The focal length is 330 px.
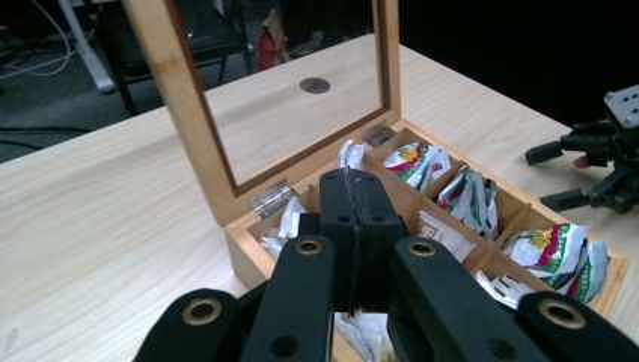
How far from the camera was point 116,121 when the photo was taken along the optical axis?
4.631 feet

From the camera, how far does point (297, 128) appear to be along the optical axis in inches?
11.14

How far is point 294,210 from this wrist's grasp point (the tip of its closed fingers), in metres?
0.161

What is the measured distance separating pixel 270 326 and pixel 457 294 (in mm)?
33

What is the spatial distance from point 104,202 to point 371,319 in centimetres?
30.3

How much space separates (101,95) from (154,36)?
1.670m

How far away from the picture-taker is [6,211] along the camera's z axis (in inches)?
13.17

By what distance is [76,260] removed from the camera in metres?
0.304

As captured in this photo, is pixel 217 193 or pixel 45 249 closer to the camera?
pixel 217 193

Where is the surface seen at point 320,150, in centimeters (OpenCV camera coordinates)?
(0.0, -2.8, 29.9)

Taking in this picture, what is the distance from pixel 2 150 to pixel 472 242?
5.514 feet

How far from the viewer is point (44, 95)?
150.3 centimetres

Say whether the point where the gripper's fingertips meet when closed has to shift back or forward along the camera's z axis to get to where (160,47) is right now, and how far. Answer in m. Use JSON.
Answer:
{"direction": "forward", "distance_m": 0.076}

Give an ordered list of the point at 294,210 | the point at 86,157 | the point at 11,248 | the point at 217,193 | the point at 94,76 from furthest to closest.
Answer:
the point at 94,76 > the point at 86,157 > the point at 11,248 > the point at 294,210 > the point at 217,193

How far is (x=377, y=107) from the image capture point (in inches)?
13.67

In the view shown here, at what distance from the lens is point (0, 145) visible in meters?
1.269

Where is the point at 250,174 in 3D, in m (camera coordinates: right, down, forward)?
(-0.055, -0.006, 0.262)

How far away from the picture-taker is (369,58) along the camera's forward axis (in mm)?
318

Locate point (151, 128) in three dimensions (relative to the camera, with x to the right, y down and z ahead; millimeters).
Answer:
(-225, -70, 435)

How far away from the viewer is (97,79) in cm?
155.2

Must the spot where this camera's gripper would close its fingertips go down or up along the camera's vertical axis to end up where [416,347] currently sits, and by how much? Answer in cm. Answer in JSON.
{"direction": "down", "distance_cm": 2.7}

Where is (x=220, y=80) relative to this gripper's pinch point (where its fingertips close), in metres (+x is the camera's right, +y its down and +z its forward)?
(-0.077, -0.076, 0.108)

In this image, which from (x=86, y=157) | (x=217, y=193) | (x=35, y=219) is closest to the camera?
(x=217, y=193)

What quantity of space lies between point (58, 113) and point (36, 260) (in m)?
1.476

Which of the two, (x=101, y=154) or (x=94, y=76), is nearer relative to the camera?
(x=101, y=154)

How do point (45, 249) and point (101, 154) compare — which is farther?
point (101, 154)

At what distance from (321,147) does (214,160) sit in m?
0.104
